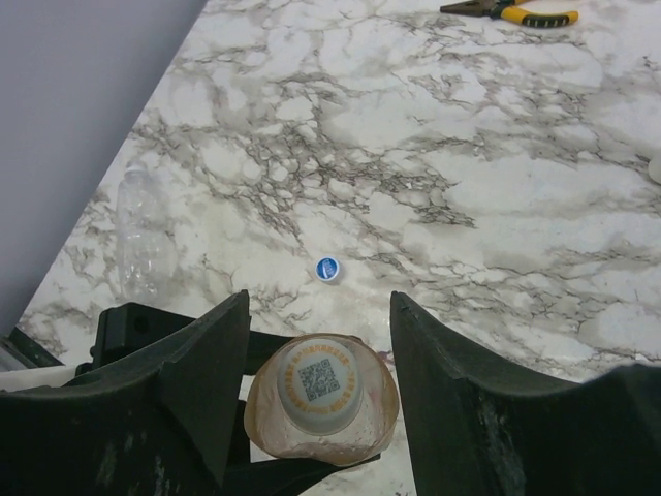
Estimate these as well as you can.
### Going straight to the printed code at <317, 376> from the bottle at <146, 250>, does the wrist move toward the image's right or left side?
right

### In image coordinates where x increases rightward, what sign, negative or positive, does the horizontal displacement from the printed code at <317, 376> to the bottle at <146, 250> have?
negative

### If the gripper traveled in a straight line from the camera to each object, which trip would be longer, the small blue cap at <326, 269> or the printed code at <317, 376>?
the small blue cap

